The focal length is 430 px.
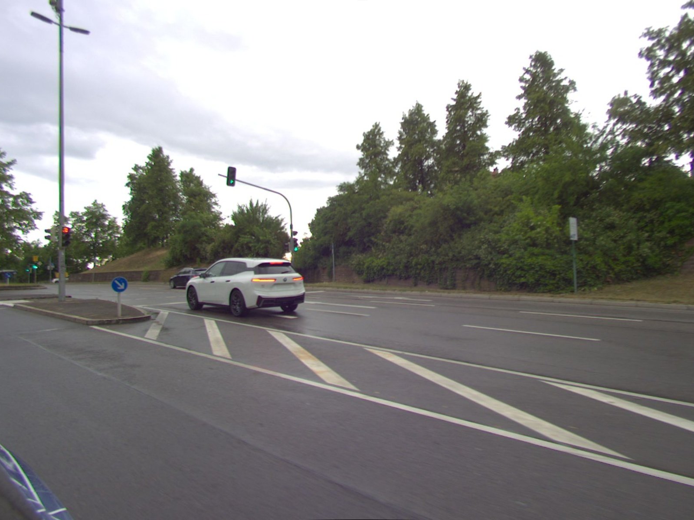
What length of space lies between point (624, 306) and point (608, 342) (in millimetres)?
6844

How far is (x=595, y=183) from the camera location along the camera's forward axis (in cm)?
1962

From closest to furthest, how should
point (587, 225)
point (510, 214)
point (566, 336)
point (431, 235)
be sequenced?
point (566, 336) < point (587, 225) < point (510, 214) < point (431, 235)

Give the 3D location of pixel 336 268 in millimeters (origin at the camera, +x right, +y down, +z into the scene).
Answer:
(-739, 612, 32526)

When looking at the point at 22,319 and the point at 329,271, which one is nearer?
the point at 22,319

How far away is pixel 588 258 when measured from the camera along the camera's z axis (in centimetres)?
1650

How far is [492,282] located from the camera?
18.3 meters

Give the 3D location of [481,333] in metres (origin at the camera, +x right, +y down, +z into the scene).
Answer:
(2.87, 1.51, 9.10)

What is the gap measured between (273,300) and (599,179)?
48.6ft

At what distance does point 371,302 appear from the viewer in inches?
674

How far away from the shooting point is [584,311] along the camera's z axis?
1219 cm

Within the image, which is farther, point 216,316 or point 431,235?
point 431,235

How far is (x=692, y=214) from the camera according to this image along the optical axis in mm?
15433

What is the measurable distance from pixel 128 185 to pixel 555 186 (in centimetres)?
6130

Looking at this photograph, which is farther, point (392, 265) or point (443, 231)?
point (392, 265)

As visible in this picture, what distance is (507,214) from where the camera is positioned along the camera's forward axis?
64.1 feet

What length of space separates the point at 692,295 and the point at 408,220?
1374 cm

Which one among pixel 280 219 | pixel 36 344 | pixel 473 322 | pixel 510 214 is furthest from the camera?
pixel 280 219

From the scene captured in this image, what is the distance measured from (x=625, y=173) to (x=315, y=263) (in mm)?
23734

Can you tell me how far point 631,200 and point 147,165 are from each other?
198 ft

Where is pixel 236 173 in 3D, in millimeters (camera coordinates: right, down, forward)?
(-6161, -4714, 24394)

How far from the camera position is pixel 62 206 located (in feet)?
61.0

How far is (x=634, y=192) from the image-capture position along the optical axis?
1738 cm
